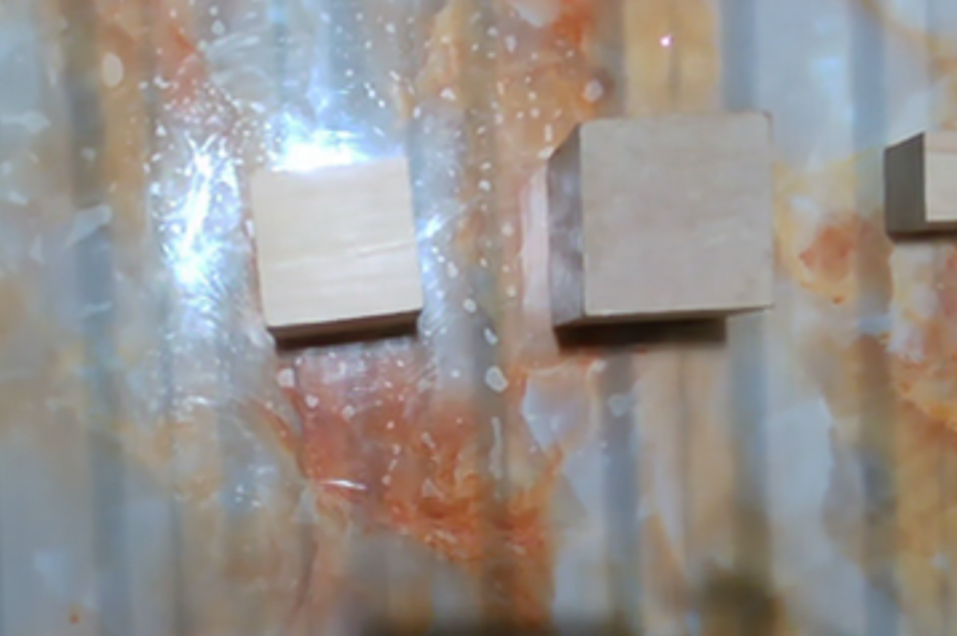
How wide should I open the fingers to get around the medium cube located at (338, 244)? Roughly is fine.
5 centimeters
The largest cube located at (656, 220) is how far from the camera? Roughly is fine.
36 centimeters
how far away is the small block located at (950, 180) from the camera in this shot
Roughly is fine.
39 centimeters
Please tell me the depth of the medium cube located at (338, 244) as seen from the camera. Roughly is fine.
37 centimeters
